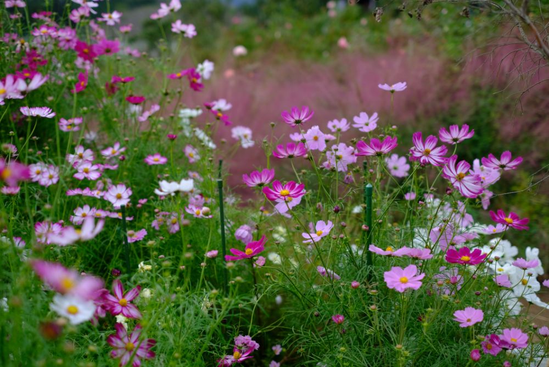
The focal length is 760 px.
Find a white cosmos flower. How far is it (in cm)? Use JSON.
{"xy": [73, 308], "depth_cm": 91.8}
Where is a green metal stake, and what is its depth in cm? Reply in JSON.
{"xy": [223, 233], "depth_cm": 131.5}
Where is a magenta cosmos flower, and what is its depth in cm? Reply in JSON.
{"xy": [376, 146], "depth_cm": 119.2}
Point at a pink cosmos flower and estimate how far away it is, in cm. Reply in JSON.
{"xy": [67, 279], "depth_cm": 89.2}
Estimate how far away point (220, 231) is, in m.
1.538
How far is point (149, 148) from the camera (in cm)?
175.1
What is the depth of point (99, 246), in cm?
147.3
